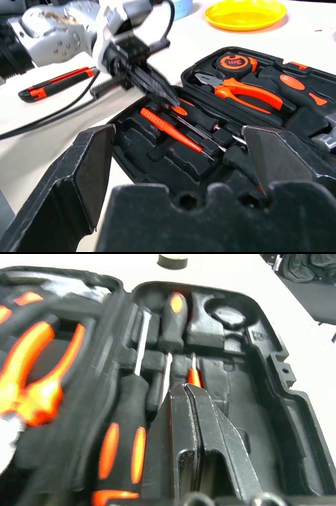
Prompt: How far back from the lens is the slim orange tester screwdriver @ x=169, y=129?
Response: 25.2 centimetres

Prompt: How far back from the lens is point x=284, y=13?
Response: 44.8 centimetres

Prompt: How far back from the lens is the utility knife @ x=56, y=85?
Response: 37.4 centimetres

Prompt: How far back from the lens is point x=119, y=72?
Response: 26.8 centimetres

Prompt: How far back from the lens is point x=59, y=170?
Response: 6.0 centimetres

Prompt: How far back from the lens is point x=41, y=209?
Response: 5.2 centimetres

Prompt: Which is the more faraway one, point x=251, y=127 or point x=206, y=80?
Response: Point x=206, y=80

